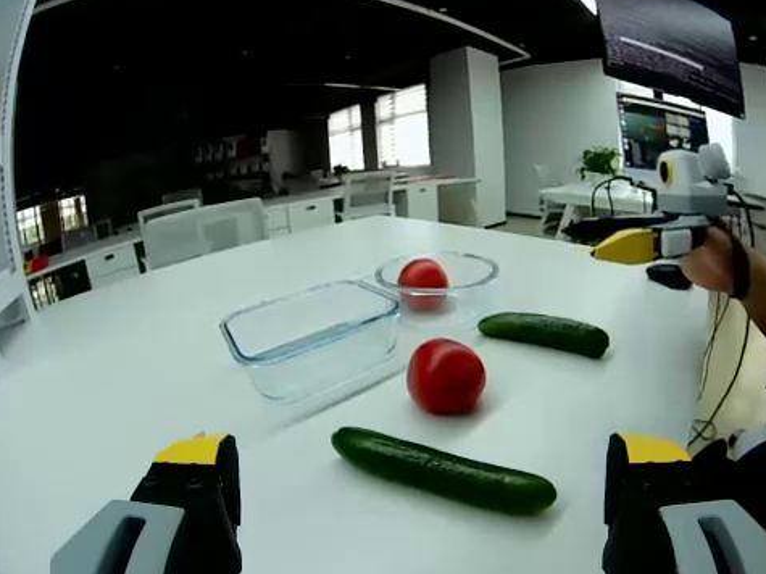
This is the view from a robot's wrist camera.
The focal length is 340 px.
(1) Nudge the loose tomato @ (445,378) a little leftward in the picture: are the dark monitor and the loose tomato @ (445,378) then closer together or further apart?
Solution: further apart
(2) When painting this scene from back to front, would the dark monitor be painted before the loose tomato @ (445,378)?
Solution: yes
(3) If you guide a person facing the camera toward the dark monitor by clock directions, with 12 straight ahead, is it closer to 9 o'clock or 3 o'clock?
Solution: 9 o'clock
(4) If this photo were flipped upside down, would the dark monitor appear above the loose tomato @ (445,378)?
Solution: no
